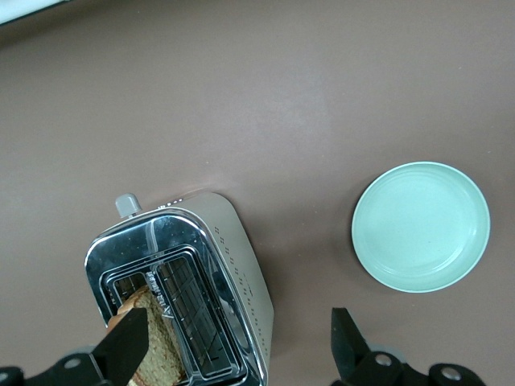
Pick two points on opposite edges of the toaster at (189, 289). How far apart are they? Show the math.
Real size ≈ 23.4 cm
Edges: (92, 289), (266, 289)
Apparent size = 266 − 92 = 174 px
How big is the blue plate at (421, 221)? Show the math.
Real size ≈ 19.9 cm
Edges: (352, 227), (489, 227)
Apparent size = 489 − 352 = 137 px
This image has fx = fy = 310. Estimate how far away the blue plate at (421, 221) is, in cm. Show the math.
Depth = focal length × real size ÷ apparent size = 310 × 19.9 ÷ 137 = 45.0 cm
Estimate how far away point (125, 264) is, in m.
0.329
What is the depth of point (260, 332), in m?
0.367
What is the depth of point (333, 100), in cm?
46.9
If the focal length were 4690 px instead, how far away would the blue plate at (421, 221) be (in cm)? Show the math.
Depth = focal length × real size ÷ apparent size = 4690 × 19.9 ÷ 137 = 681.2 cm
